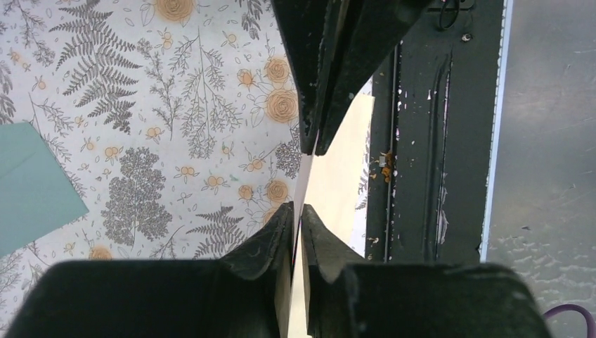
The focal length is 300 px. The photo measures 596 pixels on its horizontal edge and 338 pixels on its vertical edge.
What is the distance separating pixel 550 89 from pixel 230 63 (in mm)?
390

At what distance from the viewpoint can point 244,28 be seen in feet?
1.16

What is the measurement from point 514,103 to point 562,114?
0.205ft

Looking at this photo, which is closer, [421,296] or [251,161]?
[421,296]

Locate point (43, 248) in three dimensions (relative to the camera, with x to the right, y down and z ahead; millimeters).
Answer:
(-335, 100, 390)

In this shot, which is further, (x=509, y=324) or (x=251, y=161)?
(x=251, y=161)

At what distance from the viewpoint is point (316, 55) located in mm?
89

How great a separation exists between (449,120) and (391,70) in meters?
0.09

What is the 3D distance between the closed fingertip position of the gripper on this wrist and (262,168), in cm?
23.5

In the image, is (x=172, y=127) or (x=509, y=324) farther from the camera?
(x=172, y=127)

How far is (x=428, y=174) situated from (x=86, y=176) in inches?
16.96

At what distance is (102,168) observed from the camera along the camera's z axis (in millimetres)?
376

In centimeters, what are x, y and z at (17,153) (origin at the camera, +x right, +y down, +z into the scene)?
(-34.9, -2.3, 37.0)

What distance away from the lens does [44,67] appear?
0.36m

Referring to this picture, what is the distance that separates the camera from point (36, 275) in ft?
1.30

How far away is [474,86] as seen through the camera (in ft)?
1.19

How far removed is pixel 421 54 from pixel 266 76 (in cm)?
18.6

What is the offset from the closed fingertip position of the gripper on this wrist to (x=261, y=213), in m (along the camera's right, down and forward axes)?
(-0.046, 0.033, 0.238)

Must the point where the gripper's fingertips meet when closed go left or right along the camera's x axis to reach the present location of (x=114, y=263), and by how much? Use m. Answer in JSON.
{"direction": "left", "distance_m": 0.019}

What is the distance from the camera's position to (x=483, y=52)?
1.169 feet

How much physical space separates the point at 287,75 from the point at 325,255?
312 mm

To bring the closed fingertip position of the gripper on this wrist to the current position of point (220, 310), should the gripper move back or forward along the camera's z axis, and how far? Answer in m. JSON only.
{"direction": "back", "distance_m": 0.107}

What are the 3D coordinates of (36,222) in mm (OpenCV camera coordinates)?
(-339, 64, 385)

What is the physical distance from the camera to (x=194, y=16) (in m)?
0.35

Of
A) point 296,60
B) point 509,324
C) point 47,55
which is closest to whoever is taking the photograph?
point 509,324

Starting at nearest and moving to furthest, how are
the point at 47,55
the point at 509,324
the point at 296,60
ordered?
the point at 509,324
the point at 296,60
the point at 47,55

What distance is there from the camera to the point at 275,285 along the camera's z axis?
82 millimetres
